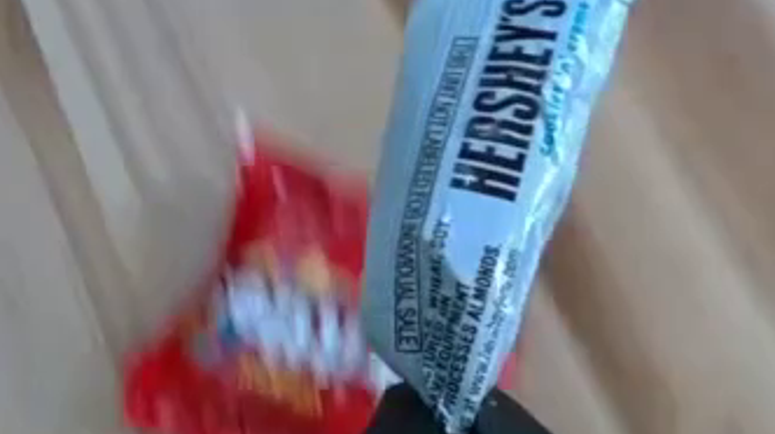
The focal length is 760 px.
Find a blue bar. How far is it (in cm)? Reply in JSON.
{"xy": [503, 145], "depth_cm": 9.9}
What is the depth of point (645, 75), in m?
0.191
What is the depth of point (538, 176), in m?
0.097
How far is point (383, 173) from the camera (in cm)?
10.4
